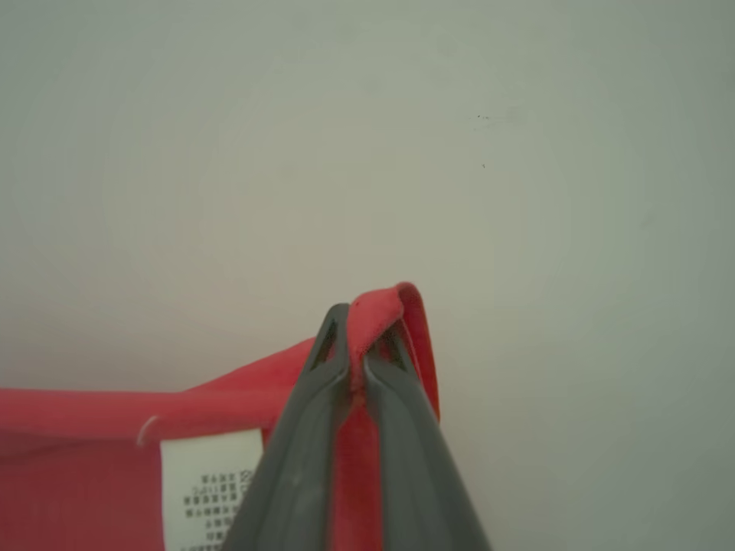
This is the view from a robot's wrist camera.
camera depth of pixel (666, 272) ... 225 mm
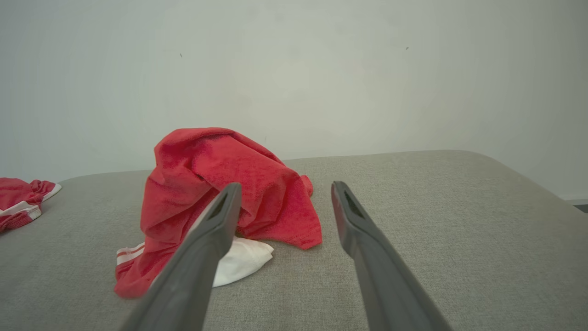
camera depth of pixel (500, 102) ... 582 mm
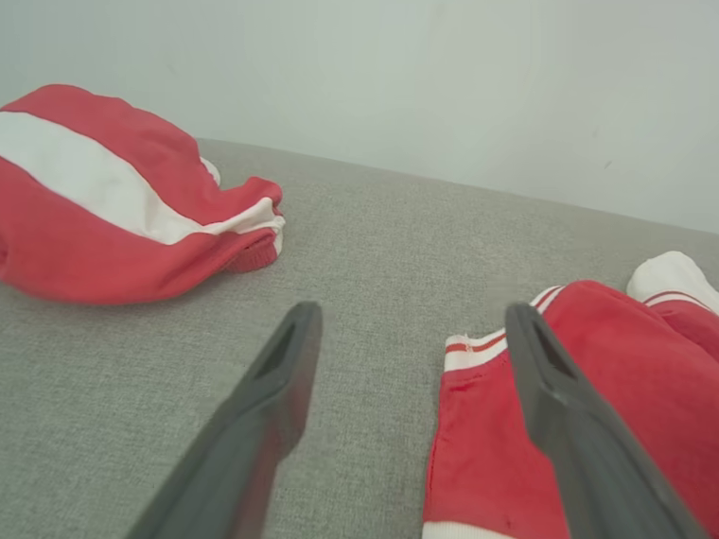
camera depth of the garment at (690, 434) ... 151 mm
